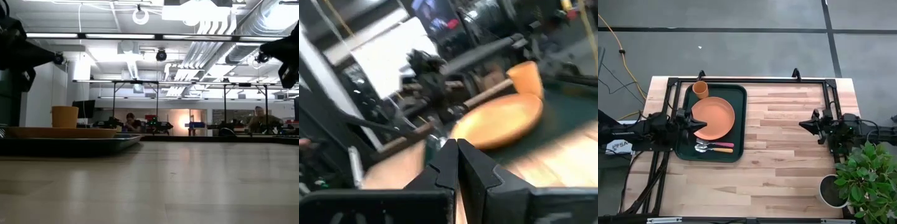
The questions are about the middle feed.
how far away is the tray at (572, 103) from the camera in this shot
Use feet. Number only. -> 1.6
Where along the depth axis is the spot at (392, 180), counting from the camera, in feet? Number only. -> 1.9
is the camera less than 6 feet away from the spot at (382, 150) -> Yes.
